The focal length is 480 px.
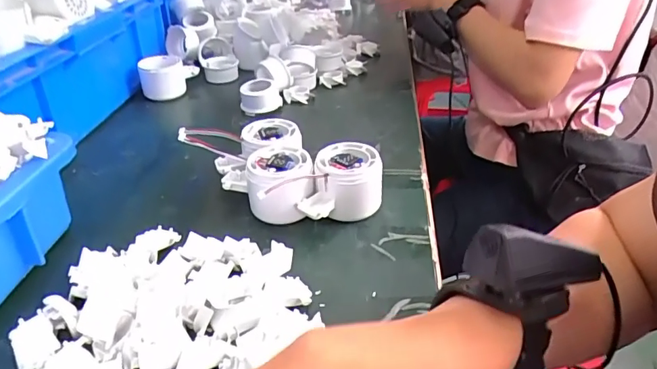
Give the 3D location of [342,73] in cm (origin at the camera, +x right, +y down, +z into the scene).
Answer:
(2.1, -16.6, 71.2)

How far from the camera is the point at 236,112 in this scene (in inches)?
24.71

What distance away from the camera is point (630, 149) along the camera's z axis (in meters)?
0.719

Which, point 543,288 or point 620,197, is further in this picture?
point 620,197

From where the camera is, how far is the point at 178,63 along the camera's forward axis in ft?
2.136

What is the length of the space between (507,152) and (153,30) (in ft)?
1.900

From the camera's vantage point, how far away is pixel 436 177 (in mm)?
1002

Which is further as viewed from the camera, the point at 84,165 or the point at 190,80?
the point at 190,80

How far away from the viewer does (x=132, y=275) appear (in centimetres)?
35.1

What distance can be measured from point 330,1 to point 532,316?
3.443 feet

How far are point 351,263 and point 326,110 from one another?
302 mm

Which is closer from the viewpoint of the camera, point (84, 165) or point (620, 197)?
point (620, 197)

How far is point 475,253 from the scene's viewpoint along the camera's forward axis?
0.239 m

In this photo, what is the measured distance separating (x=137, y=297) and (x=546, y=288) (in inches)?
10.24

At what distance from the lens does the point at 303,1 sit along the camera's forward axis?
1.061 metres

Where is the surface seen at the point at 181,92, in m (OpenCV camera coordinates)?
(-0.208, -0.131, 0.676)

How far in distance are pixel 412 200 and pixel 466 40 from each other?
35.0cm

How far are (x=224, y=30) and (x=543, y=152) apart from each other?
54.0cm

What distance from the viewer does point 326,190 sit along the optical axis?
1.336 ft

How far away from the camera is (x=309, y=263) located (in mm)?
376

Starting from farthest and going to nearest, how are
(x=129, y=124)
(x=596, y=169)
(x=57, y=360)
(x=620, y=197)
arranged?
1. (x=596, y=169)
2. (x=129, y=124)
3. (x=620, y=197)
4. (x=57, y=360)

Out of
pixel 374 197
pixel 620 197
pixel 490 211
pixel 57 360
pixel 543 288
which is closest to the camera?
pixel 543 288

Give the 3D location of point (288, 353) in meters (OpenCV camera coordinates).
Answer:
(-0.018, 0.075, 0.212)
